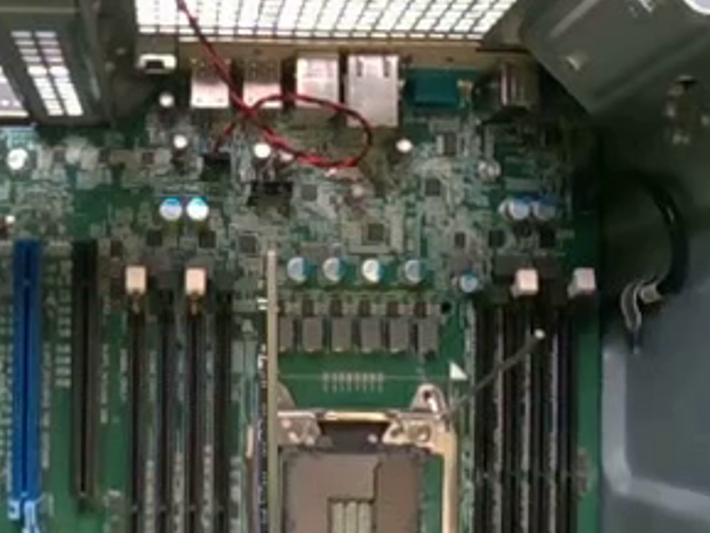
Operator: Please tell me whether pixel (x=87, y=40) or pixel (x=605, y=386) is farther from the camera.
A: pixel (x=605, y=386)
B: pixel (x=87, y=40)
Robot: A
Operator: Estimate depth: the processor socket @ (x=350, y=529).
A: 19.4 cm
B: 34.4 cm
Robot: B
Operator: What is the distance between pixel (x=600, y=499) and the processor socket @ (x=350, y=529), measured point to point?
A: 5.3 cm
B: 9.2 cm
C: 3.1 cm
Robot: B
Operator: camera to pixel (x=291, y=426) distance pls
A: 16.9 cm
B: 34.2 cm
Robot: B
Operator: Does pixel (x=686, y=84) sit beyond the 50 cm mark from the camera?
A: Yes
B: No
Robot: B
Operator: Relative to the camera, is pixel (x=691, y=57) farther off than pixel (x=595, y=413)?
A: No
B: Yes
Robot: A
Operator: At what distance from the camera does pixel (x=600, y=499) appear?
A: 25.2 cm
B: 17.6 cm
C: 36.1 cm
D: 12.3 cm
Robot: C
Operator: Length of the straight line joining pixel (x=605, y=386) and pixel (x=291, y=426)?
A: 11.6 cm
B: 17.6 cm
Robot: A
